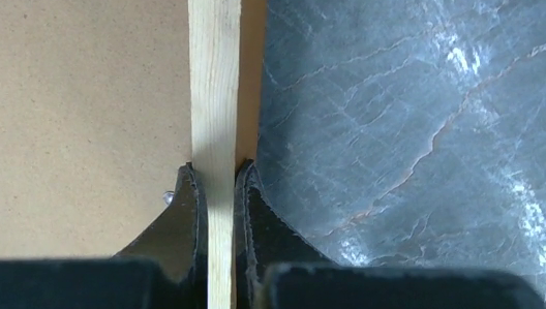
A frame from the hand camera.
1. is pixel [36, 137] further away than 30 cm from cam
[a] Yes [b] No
[b] No
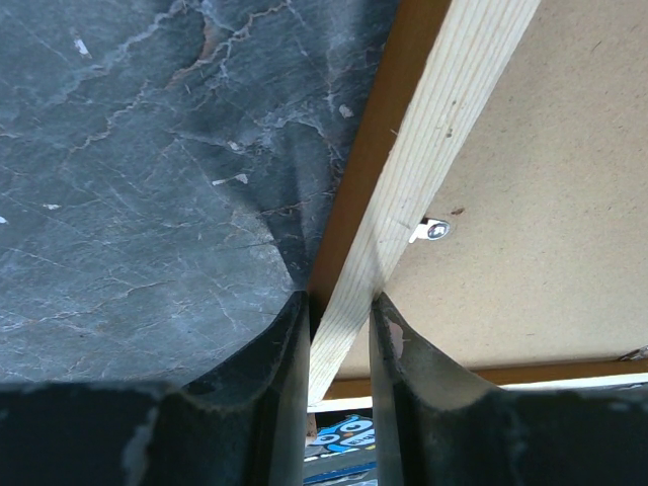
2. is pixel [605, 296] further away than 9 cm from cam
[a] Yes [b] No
[a] Yes
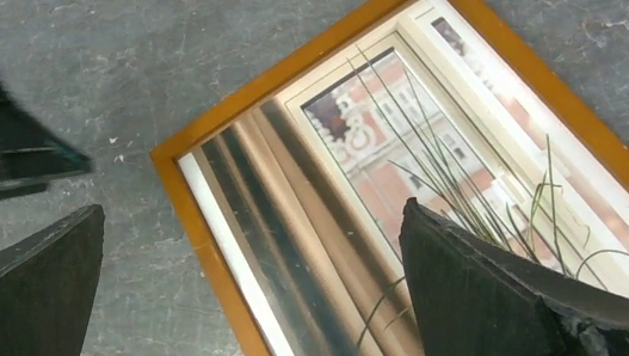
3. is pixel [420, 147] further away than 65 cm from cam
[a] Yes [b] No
[b] No
